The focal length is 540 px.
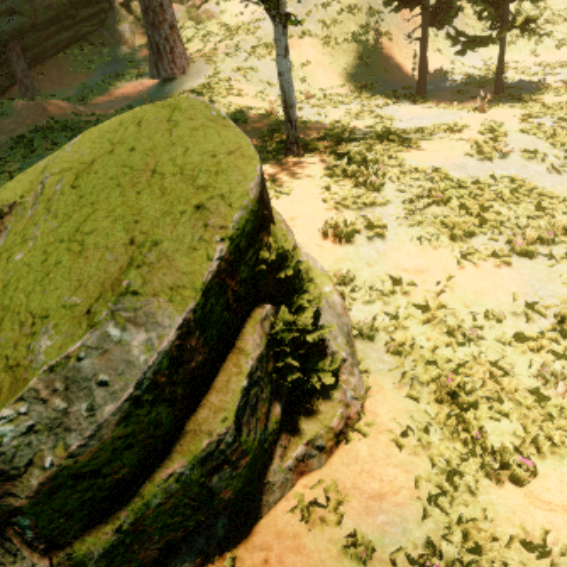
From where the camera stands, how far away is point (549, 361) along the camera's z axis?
10.1m

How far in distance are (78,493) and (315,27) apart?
27073 mm

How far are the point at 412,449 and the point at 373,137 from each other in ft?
33.7

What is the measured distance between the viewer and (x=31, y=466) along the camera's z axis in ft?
16.7

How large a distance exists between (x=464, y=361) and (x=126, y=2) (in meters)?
33.9

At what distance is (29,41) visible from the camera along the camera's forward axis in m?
30.7

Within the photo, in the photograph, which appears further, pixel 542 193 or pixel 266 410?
pixel 542 193

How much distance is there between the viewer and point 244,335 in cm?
692

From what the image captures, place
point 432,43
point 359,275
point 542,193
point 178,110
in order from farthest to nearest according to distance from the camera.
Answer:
point 432,43, point 542,193, point 359,275, point 178,110

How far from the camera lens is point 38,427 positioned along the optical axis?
5076 millimetres

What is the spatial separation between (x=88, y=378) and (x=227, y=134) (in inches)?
146

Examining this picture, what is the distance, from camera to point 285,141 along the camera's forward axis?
1649 cm

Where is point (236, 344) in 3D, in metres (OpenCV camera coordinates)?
(-0.62, 0.77, 6.86)

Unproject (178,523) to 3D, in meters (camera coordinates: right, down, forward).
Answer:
(-1.23, 2.79, 6.27)

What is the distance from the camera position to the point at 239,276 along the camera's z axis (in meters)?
6.50

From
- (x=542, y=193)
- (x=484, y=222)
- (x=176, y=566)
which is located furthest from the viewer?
(x=542, y=193)

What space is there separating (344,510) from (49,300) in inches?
199

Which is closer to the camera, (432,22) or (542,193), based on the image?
(542,193)

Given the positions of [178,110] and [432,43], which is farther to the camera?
[432,43]

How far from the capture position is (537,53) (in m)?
29.9

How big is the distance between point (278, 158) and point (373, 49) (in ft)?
51.5

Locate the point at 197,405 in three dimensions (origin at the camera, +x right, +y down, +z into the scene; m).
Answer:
(-1.03, 1.43, 6.34)

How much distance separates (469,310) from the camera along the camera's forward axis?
11.0 m
